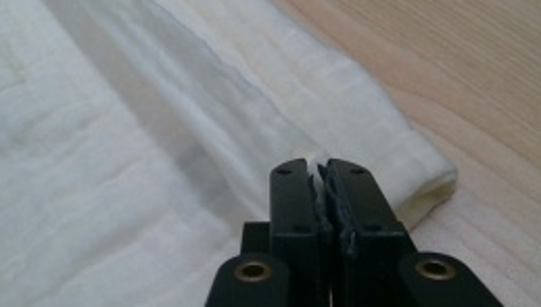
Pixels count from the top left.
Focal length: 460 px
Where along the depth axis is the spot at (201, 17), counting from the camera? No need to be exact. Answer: 16 cm
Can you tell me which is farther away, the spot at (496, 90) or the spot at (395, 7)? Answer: The spot at (395, 7)
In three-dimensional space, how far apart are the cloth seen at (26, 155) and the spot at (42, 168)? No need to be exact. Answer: 1 cm
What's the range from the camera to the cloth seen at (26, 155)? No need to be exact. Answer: 16 cm
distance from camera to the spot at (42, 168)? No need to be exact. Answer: 15 cm
